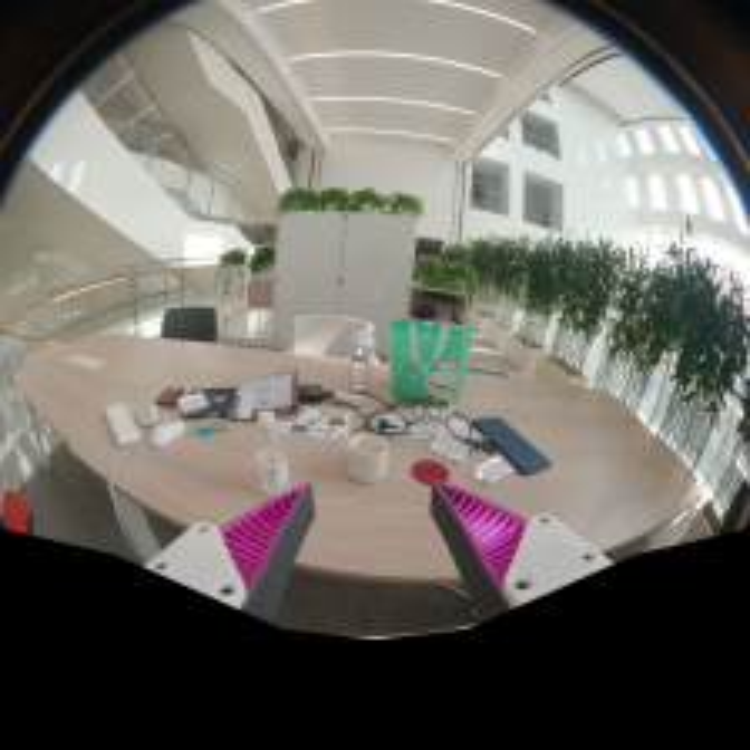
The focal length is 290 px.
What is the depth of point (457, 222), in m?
6.67
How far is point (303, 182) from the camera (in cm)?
641.2
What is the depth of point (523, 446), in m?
0.74
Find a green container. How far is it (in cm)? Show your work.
Location: (423, 356)
Edges: (389, 357), (463, 364)
Apparent span = sqrt((463 - 389)^2 + (364 - 357)^2) = 74 px
Physical span ≈ 24.2 cm
Distance = focal length * physical span / apparent span = 290 * 24.2 / 74 = 94.8 cm
